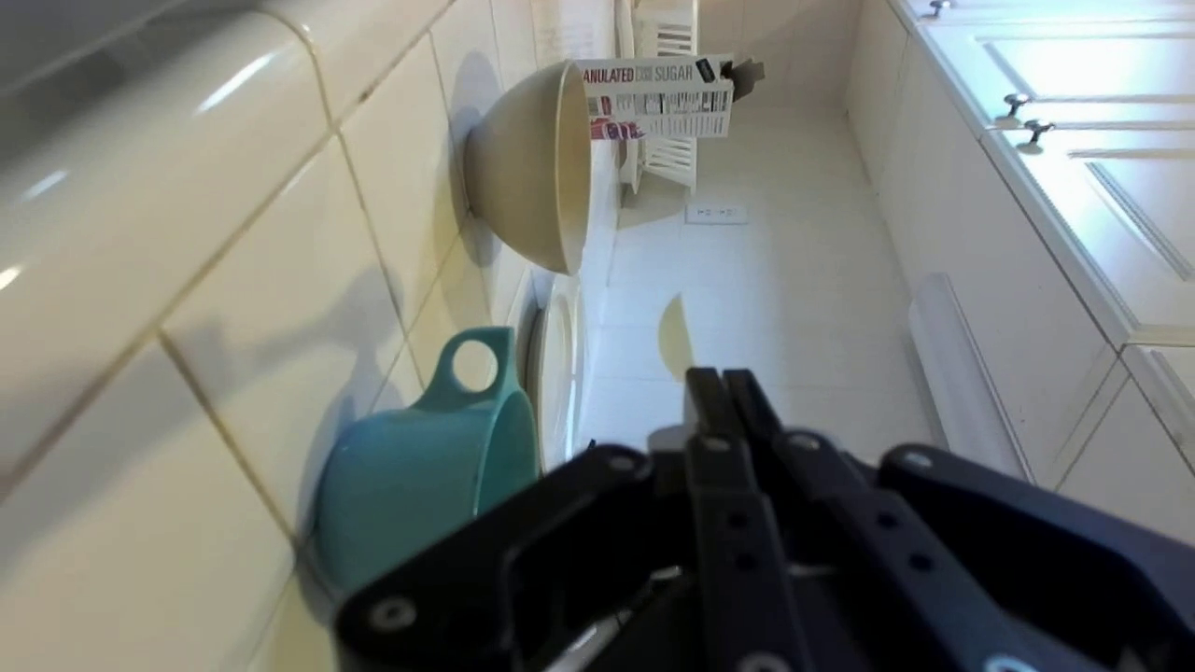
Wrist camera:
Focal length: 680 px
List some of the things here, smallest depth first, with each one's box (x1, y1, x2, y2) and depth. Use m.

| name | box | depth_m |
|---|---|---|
| teal cup | [316, 328, 539, 592] | 0.235 |
| beige bowl | [464, 61, 591, 275] | 0.353 |
| white cabinet | [1059, 379, 1195, 543] | 0.553 |
| white plate | [527, 277, 577, 473] | 0.636 |
| white cabinet | [984, 130, 1195, 345] | 0.690 |
| white cabinet | [921, 21, 1195, 135] | 0.943 |
| white cabinet | [880, 49, 1115, 480] | 0.962 |
| white dish rack | [618, 0, 699, 191] | 1.104 |
| white cabinet | [847, 0, 908, 188] | 1.302 |
| white power outlet | [685, 203, 748, 225] | 1.336 |

